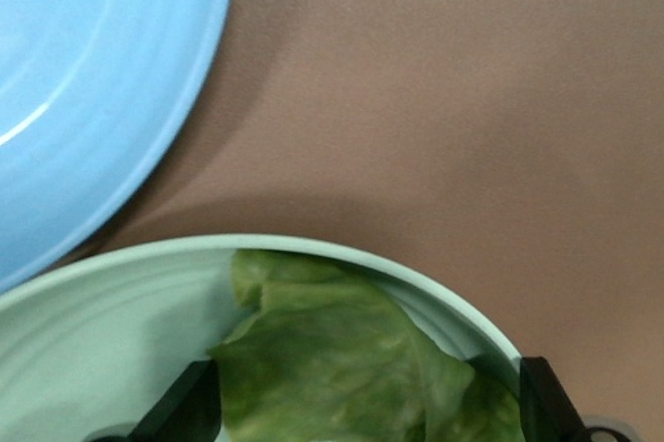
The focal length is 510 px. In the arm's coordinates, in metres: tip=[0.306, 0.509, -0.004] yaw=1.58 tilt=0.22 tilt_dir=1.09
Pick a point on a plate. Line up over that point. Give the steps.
Plate: pixel (73, 351)
Going straight down, the gripper lands at: (370, 366)
Gap right in the image ≈ -0.082 m
Gap up in the image ≈ 0.020 m
Image right, in the arm's axes = (cos(yaw), sin(yaw)) = (cos(1.58), sin(1.58)) = (-0.009, 1.000)
Image up, in the arm's axes = (-sin(yaw), cos(yaw)) = (-1.000, -0.009)
Move = gap right × image right + gap up × image up = -0.082 × (-0.009, 1.000) + 0.020 × (-1.000, -0.009) = (-0.019, -0.082) m
Target = tip + move = (0.306, 0.509) + (-0.019, -0.082) = (0.287, 0.427) m
Distance to move = √((-0.019)² + (-0.082)²) = 0.084 m
Lined up before moving (within 0.02 m)? 0.084 ≥ 0.02, so no
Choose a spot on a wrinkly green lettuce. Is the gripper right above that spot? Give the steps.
Wrinkly green lettuce: pixel (335, 371)
Going straight down, the gripper lands at: (370, 366)
Gap right in the image ≈ -0.012 m
Gap up in the image ≈ 0.015 m
Image right, in the arm's axes = (cos(yaw), sin(yaw)) = (cos(1.58), sin(1.58)) = (-0.009, 1.000)
Image up, in the arm's axes = (-sin(yaw), cos(yaw)) = (-1.000, -0.009)
Move = gap right × image right + gap up × image up = -0.012 × (-0.009, 1.000) + 0.015 × (-1.000, -0.009) = (-0.015, -0.012) m
Target = tip + move = (0.306, 0.509) + (-0.015, -0.012) = (0.291, 0.497) m
Distance to move = √((-0.015)² + (-0.012)²) = 0.019 m
Lined up (within 0.02 m)? 0.019 < 0.02, so yes
